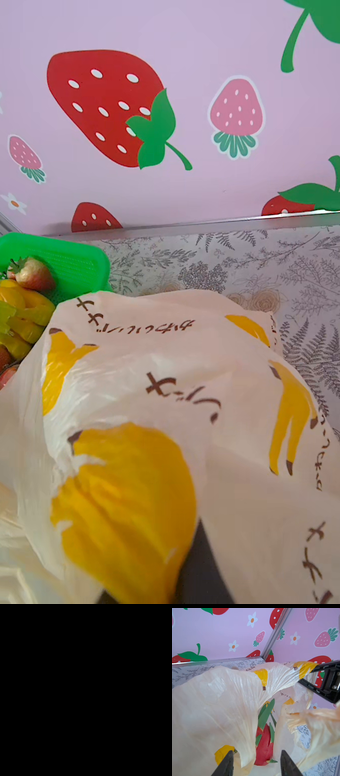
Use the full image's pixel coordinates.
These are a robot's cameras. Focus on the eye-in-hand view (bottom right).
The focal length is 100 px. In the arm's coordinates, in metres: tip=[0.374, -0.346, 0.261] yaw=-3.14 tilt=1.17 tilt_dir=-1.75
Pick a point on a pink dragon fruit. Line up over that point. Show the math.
Pink dragon fruit: pixel (264, 744)
Going straight down, the gripper lands at: (221, 773)
Gap right in the picture ≈ 0.091 m
Gap up in the picture ≈ 0.061 m
Picture right, in the arm's axes = (cos(yaw), sin(yaw)) = (cos(-3.14), sin(-3.14)) = (-1.000, -0.002)
Picture up, in the arm's axes = (-sin(yaw), cos(yaw)) = (0.002, -1.000)
Move = gap right × picture right + gap up × picture up = 0.091 × (-1.000, -0.002) + 0.061 × (0.002, -1.000) = (-0.091, -0.061) m
Goal = tip + move = (0.374, -0.346) + (-0.091, -0.061) = (0.283, -0.407) m
Length of the move = √((-0.091)² + (-0.061)²) = 0.110 m
Lined up already (within 0.02 m)? 0.110 ≥ 0.02, so no
